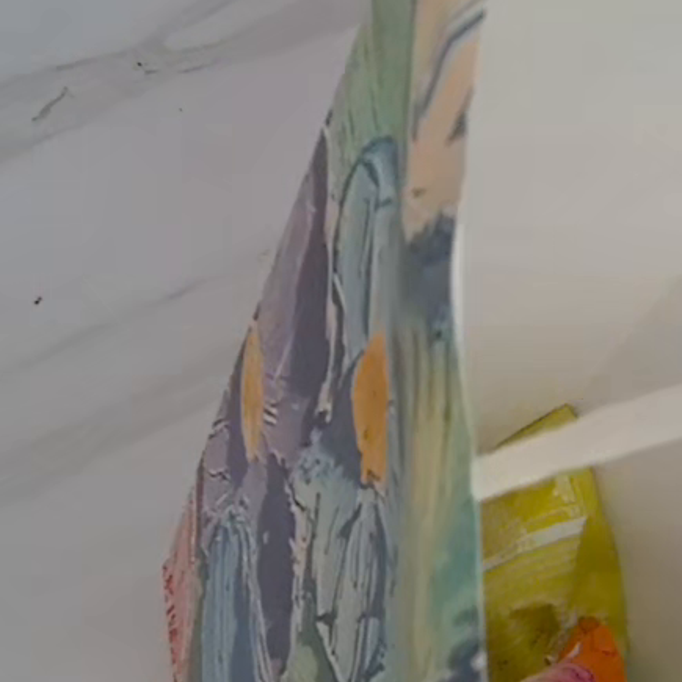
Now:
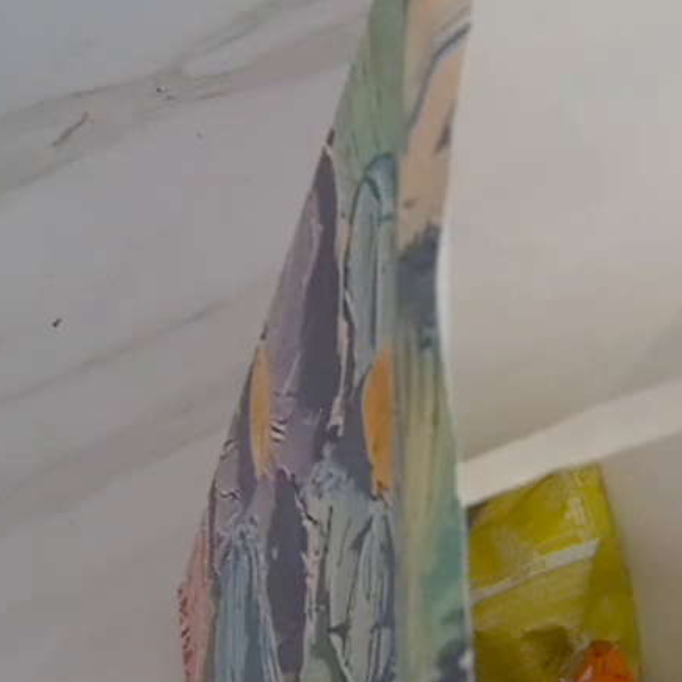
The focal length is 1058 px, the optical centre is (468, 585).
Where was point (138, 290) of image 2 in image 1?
[120, 267]
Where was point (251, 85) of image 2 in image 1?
[233, 58]
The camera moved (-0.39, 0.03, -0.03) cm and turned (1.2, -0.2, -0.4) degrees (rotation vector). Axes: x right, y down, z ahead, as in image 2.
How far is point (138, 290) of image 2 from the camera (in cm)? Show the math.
Same point in image 1: (120, 267)
Lens distortion: small, but non-square pixels can throw off triangulation
Estimated depth ≈ 40.2 cm
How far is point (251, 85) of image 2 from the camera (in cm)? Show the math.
Same point in image 1: (233, 58)
Lens distortion: small, but non-square pixels can throw off triangulation
Estimated depth ≈ 44.9 cm
